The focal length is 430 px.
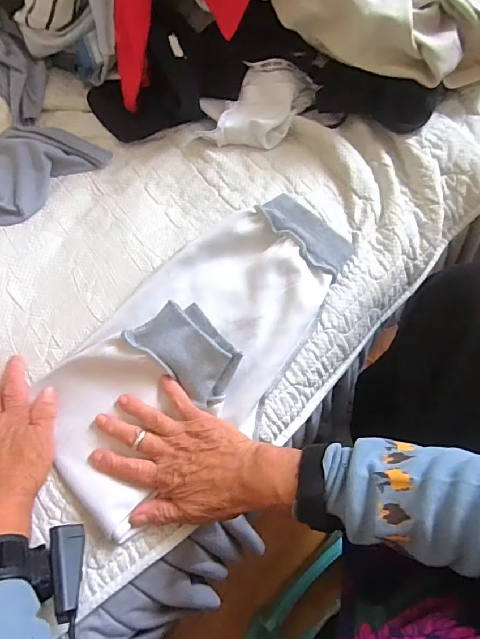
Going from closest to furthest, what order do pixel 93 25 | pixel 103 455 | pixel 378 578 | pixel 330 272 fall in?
pixel 378 578 → pixel 103 455 → pixel 330 272 → pixel 93 25

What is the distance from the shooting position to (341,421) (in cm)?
64.9

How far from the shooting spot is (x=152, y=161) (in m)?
0.582

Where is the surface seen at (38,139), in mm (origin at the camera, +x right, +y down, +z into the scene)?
(-257, -229, 549)

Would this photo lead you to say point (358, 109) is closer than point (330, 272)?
No

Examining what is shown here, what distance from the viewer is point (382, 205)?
52.6cm

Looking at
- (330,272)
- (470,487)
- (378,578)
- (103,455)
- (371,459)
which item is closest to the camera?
(470,487)

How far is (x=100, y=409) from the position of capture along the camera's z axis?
446mm

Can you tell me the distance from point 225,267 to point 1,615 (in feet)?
1.174

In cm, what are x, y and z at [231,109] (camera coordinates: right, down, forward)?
(-1.1, -28.0, 57.5)

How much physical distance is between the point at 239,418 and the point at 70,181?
37.7 centimetres

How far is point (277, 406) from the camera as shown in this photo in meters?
0.459

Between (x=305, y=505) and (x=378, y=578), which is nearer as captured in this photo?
(x=305, y=505)

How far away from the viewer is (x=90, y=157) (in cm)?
56.8

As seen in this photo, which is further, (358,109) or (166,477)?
(358,109)

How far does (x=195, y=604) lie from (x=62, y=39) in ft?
2.413

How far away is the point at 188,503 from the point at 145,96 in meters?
0.510

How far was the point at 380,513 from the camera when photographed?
1.030ft

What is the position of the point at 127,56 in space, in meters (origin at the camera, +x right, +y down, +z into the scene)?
(-0.144, -0.336, 0.551)

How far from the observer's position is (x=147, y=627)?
43.9 cm

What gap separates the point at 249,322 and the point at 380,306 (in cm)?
17.1

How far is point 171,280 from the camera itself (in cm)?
48.9

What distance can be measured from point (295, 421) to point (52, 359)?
28.1 centimetres
